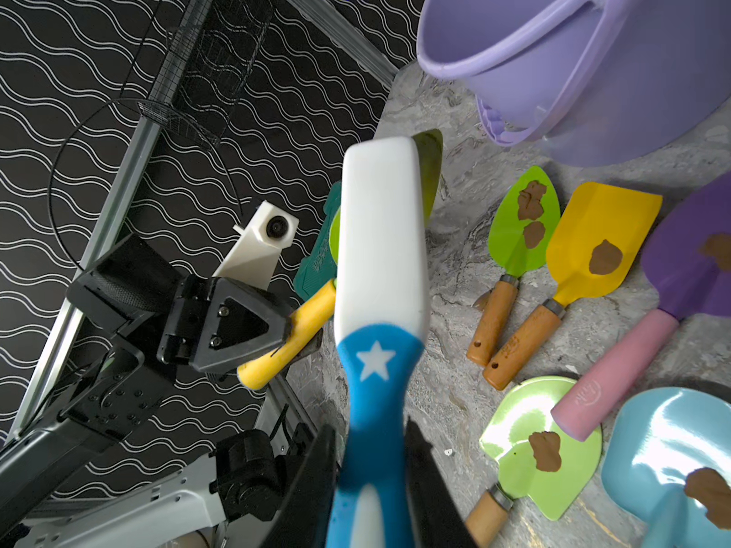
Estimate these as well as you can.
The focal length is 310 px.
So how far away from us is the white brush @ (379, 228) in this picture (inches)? About 4.6 inches from the camera.
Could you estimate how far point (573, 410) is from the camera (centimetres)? Its depth is about 21.6 centimetres.
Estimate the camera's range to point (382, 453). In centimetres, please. Looks like 8.0 centimetres.
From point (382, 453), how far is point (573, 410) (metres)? 0.202 metres or so.
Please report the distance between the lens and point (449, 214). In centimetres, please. The camera is 42.6 centimetres from point (449, 214).
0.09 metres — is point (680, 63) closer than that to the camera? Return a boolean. False
